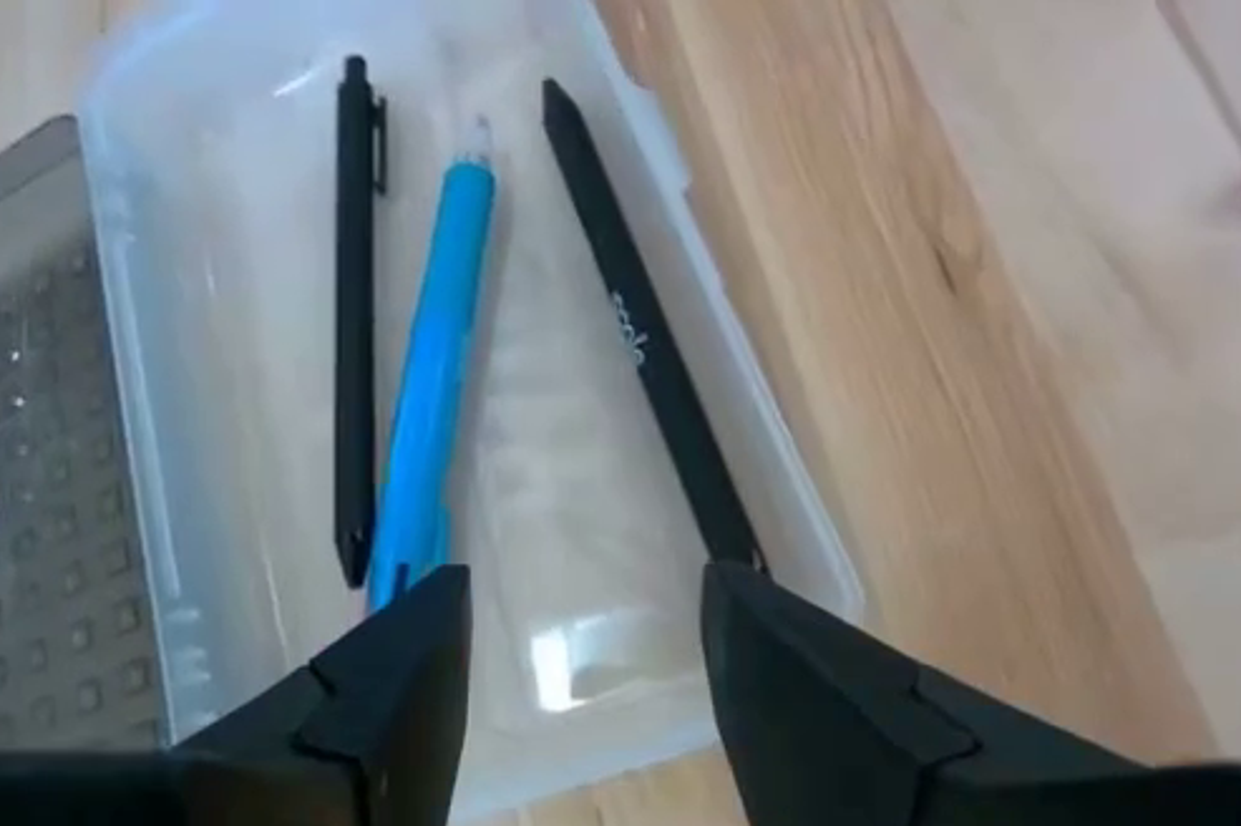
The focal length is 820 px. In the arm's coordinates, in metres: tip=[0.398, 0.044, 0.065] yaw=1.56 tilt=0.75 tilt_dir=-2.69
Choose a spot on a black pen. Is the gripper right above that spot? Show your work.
Black pen: at (353, 316)
Where the gripper would land: (692, 645)
Error right in the image ≈ -0.075 m
Error up in the image ≈ 0.081 m
Image right, in the arm's axes = (cos(yaw), sin(yaw)) = (cos(1.56), sin(1.56)) = (0.011, 1.000)
Image up, in the arm's axes = (-sin(yaw), cos(yaw)) = (-1.000, 0.011)
Move = error right * image right + error up * image up = -0.075 * (0.011, 1.000) + 0.081 * (-1.000, 0.011) = (-0.082, -0.074) m
Target = tip + move = (0.398, 0.044) + (-0.082, -0.074) = (0.316, -0.030) m
Distance to move = sqrt((-0.082)^2 + (-0.074)^2) = 0.110 m
Lined up (within 0.02 m)? 0.110 >= 0.02, so no
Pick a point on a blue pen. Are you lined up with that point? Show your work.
Blue pen: at (431, 379)
Where the gripper would land: (692, 645)
Error right in the image ≈ -0.052 m
Error up in the image ≈ 0.059 m
Image right, in the arm's axes = (cos(yaw), sin(yaw)) = (cos(1.56), sin(1.56)) = (0.011, 1.000)
Image up, in the arm's axes = (-sin(yaw), cos(yaw)) = (-1.000, 0.011)
Move = error right * image right + error up * image up = -0.052 * (0.011, 1.000) + 0.059 * (-1.000, 0.011) = (-0.060, -0.051) m
Target = tip + move = (0.398, 0.044) + (-0.060, -0.051) = (0.338, -0.007) m
Distance to move = sqrt((-0.060)^2 + (-0.051)^2) = 0.079 m
Lined up (within 0.02 m)? 0.079 >= 0.02, so no
